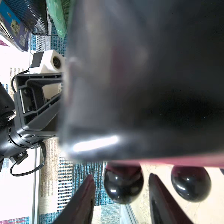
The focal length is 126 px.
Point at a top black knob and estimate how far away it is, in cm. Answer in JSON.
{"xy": [123, 185], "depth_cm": 8.5}
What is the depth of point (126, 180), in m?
0.085
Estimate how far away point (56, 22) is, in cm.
34.1
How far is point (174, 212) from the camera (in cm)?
6.1
